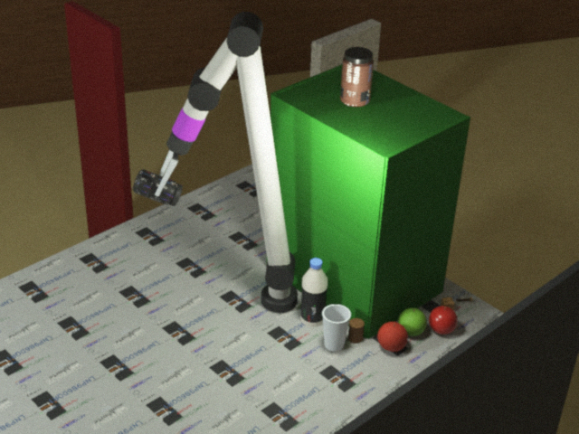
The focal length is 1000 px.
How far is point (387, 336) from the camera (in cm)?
254.3
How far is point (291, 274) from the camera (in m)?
2.620
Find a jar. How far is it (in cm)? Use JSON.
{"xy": [151, 184], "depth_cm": 250.1}
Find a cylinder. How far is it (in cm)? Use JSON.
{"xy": [355, 331], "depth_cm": 257.9}
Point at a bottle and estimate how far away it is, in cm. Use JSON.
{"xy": [313, 295], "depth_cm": 258.8}
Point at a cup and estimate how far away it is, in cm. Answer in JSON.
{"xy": [336, 326], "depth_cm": 251.7}
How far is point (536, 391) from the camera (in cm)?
250.6
